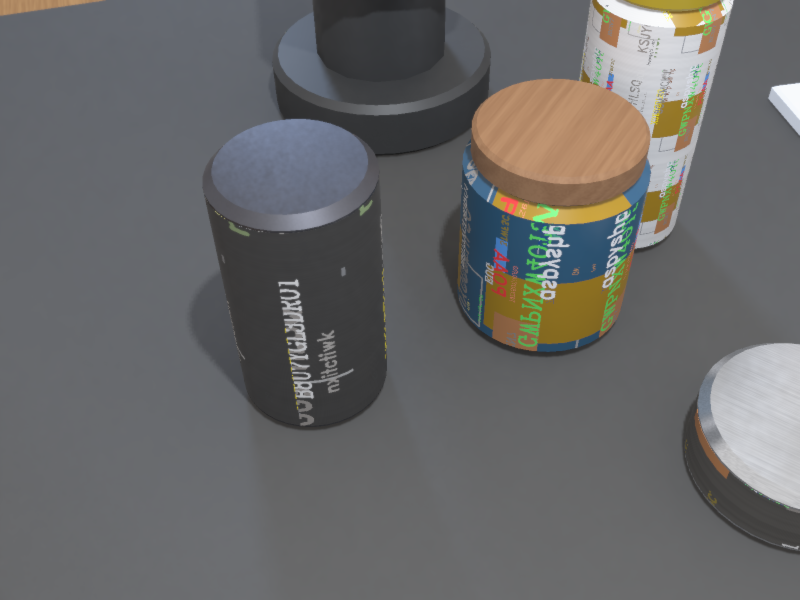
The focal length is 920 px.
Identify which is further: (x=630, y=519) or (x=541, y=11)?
(x=541, y=11)

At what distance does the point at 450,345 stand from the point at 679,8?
18.0 cm

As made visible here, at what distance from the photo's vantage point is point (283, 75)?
1.790ft

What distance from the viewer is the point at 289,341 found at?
362 millimetres

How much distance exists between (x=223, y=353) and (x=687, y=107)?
0.244 m

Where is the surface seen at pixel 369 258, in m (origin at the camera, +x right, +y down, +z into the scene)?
(-0.012, -0.016, 0.352)

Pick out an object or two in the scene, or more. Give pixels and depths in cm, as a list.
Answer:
- jar [550, 212]: 37.2 cm

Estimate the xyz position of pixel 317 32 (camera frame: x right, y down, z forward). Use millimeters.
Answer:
(-49, -159, 545)

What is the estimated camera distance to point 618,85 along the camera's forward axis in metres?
0.413

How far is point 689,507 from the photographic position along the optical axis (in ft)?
1.231

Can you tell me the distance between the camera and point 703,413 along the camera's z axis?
1.208 ft

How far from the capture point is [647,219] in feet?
1.518

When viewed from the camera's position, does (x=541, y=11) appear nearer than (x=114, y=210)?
No

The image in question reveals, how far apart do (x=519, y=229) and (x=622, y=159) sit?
0.050 metres

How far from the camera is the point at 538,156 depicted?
0.370m

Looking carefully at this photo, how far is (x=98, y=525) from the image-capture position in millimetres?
374

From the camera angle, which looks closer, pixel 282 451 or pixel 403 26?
pixel 282 451

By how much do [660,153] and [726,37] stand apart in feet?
0.824
